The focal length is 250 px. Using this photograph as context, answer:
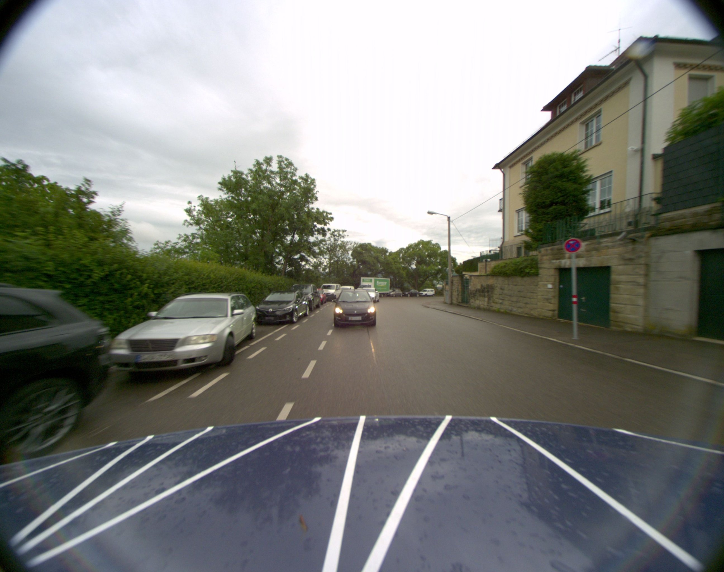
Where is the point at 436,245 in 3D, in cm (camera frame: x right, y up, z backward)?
(1793, 1063, -6279)

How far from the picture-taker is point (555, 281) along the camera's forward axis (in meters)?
10.8

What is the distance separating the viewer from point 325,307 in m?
20.2

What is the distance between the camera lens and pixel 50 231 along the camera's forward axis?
698cm

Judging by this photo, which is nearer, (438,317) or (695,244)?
(695,244)

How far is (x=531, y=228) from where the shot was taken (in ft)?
41.6

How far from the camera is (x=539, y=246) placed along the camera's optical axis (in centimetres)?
1169

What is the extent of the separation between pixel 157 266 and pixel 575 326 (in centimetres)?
1560

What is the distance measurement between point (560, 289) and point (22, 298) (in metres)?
16.3

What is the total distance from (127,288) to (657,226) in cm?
1553

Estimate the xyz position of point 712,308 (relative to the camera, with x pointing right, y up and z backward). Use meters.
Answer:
(8.50, -0.49, -6.19)

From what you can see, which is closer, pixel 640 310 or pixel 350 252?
pixel 640 310

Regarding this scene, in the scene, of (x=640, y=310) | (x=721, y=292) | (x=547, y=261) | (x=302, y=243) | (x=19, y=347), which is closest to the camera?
(x=19, y=347)

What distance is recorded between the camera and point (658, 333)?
7113 mm

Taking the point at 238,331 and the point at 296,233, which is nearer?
the point at 238,331

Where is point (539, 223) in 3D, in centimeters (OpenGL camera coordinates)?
(833, 311, -1206)

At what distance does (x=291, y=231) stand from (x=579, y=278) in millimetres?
24713

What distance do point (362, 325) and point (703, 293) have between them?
954 centimetres

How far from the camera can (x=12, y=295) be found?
5129 millimetres

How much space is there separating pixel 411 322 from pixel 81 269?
10963 mm

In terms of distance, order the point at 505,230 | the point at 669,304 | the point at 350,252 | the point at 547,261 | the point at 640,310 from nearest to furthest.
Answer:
the point at 669,304 < the point at 640,310 < the point at 547,261 < the point at 505,230 < the point at 350,252

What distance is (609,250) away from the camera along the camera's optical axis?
840 centimetres

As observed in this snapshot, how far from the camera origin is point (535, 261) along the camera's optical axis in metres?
12.1
